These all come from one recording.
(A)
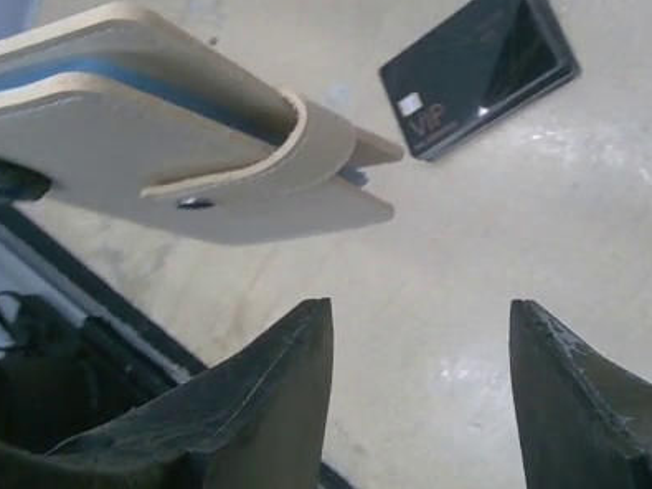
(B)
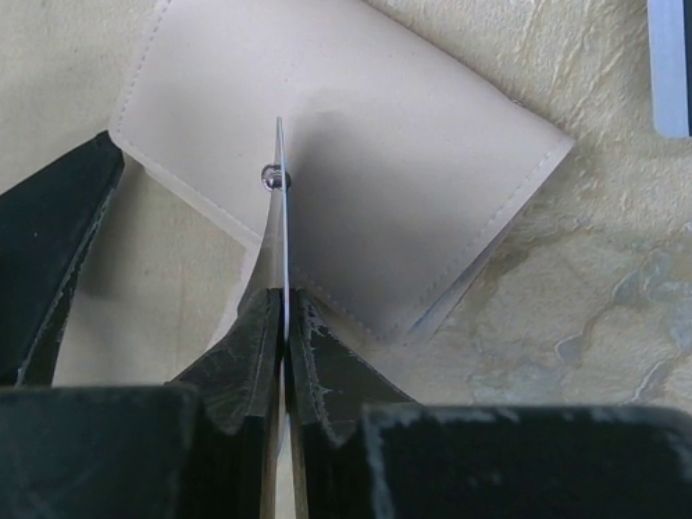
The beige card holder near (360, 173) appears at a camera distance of 15.3 cm.
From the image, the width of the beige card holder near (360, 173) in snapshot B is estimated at 7.5 cm.
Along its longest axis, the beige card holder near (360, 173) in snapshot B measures 10.9 cm.
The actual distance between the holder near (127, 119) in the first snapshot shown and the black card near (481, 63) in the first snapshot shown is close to 22.9 cm.
